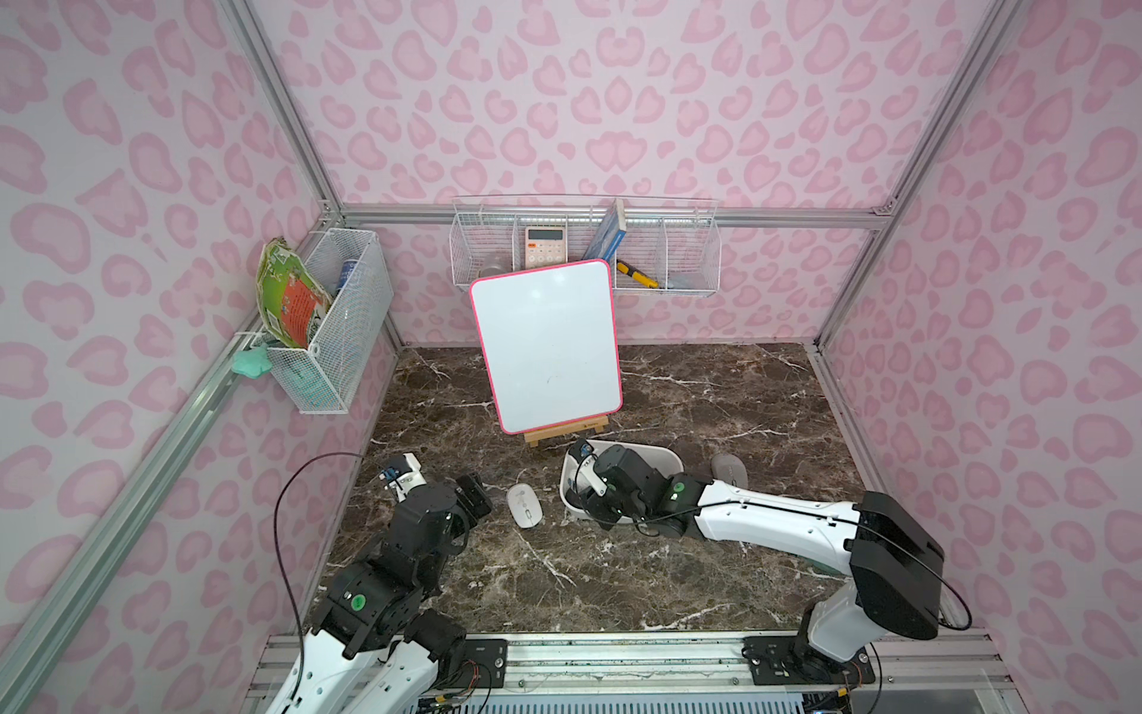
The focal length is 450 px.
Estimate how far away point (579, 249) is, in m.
1.021
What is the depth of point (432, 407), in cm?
110.8
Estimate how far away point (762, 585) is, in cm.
83.1
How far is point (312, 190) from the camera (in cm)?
89.6
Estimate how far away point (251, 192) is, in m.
0.752
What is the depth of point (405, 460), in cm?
63.0
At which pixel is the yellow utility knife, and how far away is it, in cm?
(639, 276), 99.5 cm
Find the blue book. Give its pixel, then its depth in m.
(608, 236), 0.892 m
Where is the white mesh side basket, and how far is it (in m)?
(326, 377), 0.747 m
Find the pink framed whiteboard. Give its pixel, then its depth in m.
(543, 369), 0.956 m
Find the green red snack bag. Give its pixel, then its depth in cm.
(291, 300), 75.6 cm
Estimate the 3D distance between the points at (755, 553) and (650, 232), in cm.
70.2
